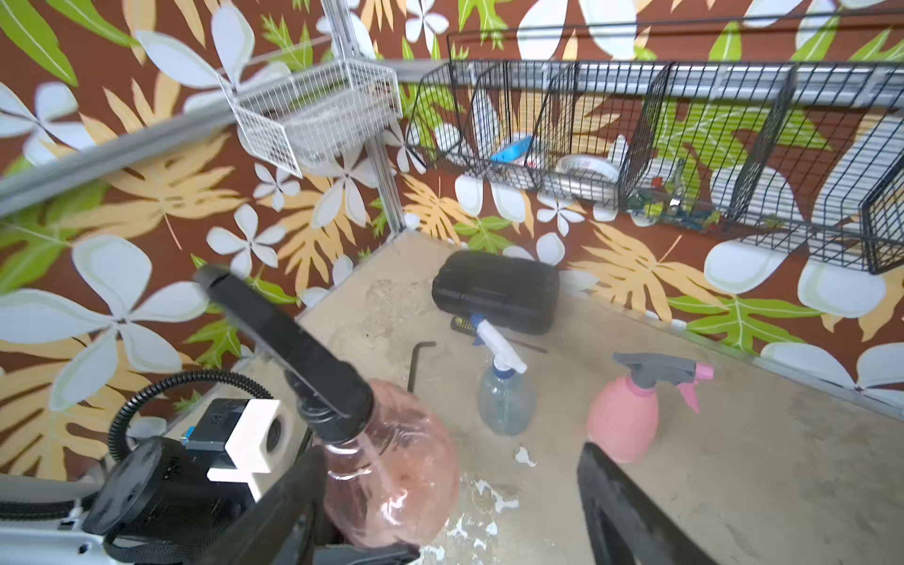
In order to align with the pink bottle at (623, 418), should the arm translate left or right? Right
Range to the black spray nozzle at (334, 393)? 132 mm
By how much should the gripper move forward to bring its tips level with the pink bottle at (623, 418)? 224 mm
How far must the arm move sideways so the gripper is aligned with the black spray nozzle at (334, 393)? Left by 49 mm
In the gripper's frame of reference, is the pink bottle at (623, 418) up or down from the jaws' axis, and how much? Down by 233 mm
